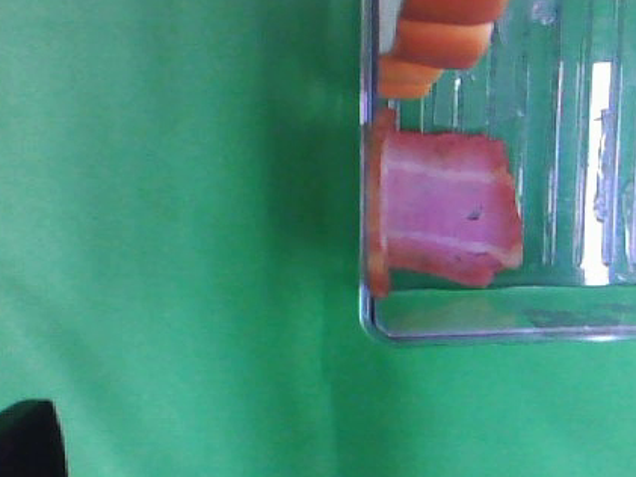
- Please tell me the depth of the spot at pixel column 162, row 243 as seen from the camera. Use cm. Leave out the unit.
= 24.0
- Estimate depth: the spot at pixel column 299, row 272. Use cm. Leave out the unit.
= 24.5
- What's the depth of the spot at pixel column 540, row 476 in this frame, in cm? Leave out the unit.
= 26.2
- Camera distance of the spot at pixel column 464, row 307, in cm? Leave out the unit.
= 23.7
- Please estimate how far the spot at pixel column 464, row 307 lies from the spot at pixel column 299, row 272. Use cm. Leave out the unit.
= 5.5
